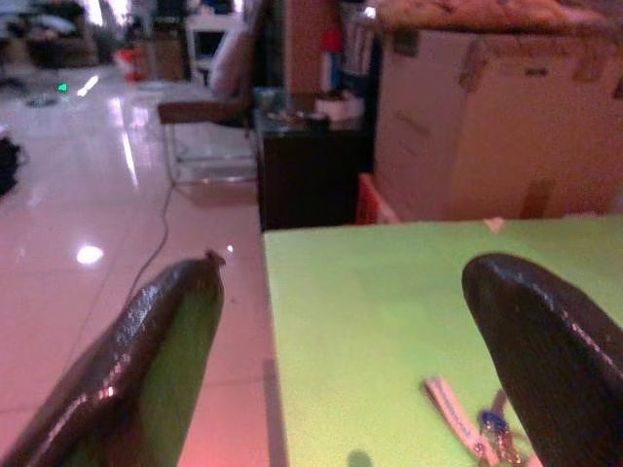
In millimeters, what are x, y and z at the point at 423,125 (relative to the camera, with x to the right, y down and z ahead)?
(185, -187, 681)

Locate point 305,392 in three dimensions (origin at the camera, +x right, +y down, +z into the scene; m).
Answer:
(-0.009, 0.128, 0.326)

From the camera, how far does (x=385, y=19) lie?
740mm

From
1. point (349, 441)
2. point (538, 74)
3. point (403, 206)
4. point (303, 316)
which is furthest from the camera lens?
point (403, 206)

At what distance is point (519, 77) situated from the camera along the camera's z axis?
21.30 inches

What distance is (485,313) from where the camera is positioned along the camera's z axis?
0.09 meters

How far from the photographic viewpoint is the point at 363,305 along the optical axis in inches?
16.67

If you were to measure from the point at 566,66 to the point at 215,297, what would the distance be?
0.63 meters

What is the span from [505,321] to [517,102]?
57.3 centimetres

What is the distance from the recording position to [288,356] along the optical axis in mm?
360

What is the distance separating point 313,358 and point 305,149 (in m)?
0.67

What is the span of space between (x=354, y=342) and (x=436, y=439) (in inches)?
4.32

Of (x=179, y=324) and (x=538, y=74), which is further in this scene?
(x=538, y=74)

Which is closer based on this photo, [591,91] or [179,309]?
[179,309]

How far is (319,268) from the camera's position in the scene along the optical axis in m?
0.48

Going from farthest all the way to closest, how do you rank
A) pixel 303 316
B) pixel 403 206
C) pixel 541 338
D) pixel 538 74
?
pixel 403 206 → pixel 538 74 → pixel 303 316 → pixel 541 338

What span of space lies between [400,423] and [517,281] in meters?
0.26

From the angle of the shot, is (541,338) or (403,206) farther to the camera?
(403,206)

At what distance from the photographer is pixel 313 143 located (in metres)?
0.94

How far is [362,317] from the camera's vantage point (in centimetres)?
40.7

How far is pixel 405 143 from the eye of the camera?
77.1 centimetres

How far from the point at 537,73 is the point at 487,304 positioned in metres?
0.58

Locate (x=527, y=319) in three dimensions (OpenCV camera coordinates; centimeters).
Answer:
(4.1, 1.6, 7.7)
